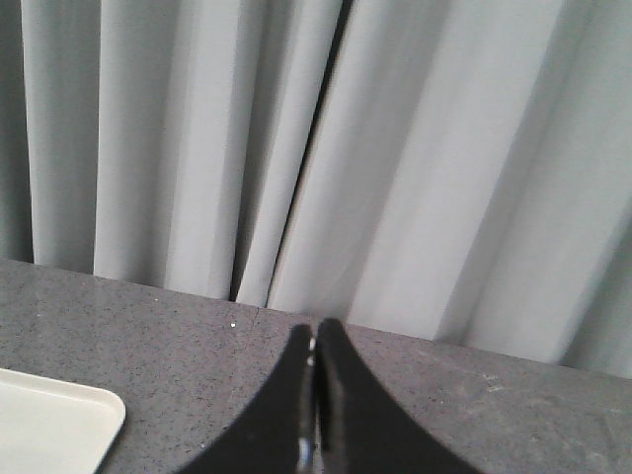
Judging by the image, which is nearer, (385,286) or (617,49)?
(617,49)

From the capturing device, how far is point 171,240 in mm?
667

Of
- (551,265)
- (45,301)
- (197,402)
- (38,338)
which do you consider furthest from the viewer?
(551,265)

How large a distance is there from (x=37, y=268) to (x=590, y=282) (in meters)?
0.73

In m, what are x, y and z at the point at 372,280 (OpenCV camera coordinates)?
(0.085, 0.079, 0.694)

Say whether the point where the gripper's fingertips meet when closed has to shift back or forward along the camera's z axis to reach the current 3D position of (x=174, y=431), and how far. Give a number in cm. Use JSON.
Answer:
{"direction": "forward", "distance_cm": 34.5}

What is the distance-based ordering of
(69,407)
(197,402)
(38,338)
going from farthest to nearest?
1. (38,338)
2. (197,402)
3. (69,407)

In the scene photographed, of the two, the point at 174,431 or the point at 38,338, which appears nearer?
the point at 174,431

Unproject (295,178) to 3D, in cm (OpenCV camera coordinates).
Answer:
(-2.1, -5.9, 60.3)

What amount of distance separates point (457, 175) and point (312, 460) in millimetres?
569

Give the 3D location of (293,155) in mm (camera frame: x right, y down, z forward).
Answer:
(-23, -85, 586)

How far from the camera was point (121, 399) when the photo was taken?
0.48 metres

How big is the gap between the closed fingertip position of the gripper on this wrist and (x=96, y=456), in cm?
39.3

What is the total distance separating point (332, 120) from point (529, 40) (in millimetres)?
226

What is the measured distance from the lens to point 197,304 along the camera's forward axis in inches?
25.56

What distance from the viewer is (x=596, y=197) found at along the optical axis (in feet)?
1.98

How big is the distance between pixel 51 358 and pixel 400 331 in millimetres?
437

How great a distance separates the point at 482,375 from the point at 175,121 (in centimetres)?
50.2

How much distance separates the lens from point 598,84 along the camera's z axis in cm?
56.8

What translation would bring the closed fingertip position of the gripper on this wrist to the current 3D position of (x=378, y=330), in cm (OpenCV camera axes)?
(8.8, 11.3, 56.0)

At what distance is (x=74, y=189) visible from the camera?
0.66 meters

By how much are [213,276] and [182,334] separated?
3.72 inches

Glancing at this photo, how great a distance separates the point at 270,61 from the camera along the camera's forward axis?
0.58 meters

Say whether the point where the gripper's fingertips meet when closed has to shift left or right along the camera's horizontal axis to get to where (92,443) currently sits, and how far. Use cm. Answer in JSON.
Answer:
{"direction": "left", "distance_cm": 19.6}

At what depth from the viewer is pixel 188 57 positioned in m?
0.57

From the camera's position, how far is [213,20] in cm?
53.6
